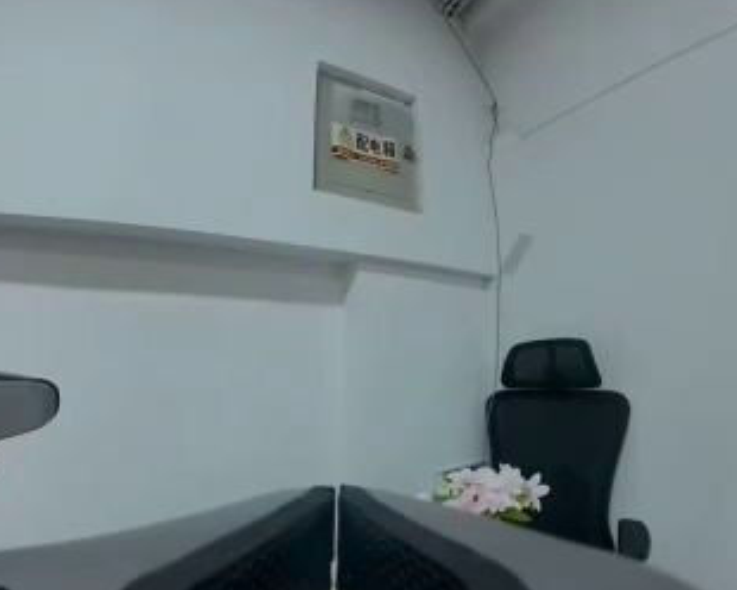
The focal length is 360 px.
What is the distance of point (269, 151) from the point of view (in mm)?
1074

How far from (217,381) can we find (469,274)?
1.041m

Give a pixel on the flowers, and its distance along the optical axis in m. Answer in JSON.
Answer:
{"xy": [490, 486], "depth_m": 0.549}

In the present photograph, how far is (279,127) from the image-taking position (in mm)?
1107

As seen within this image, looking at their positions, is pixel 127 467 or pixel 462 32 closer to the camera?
pixel 127 467

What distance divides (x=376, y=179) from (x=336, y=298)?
479 mm

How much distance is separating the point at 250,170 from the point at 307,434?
877 millimetres

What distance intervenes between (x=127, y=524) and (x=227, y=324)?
68.6 centimetres

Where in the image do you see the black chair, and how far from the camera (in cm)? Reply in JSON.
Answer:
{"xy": [557, 419], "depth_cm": 115.5}

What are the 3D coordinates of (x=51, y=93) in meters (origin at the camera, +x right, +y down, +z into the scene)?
(-0.895, -0.594, 0.731)

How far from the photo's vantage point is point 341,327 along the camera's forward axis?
1.281m

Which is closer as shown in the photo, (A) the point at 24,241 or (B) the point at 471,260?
(A) the point at 24,241

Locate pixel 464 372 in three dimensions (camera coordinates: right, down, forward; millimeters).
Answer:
(386, 305, 1397)

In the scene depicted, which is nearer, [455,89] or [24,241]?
[24,241]

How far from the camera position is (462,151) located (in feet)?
5.128

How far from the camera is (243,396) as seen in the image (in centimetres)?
105.9

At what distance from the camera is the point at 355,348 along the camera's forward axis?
1209 millimetres

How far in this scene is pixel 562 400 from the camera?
1.171 meters

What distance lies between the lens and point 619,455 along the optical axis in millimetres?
994
